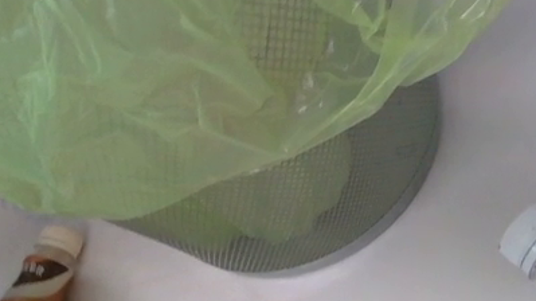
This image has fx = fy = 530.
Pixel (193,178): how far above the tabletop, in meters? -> 0.154m
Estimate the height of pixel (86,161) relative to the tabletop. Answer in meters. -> 0.185m
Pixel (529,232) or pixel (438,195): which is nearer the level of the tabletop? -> pixel (438,195)
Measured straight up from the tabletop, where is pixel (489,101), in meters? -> 0.000m
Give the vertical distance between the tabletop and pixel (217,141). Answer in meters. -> 0.168m
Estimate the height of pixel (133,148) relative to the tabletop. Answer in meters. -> 0.180m
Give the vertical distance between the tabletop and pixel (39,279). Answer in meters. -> 0.035m
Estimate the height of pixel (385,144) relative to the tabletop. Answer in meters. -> 0.059m
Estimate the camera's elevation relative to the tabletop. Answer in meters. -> 0.292m
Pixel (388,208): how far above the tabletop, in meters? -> 0.016m
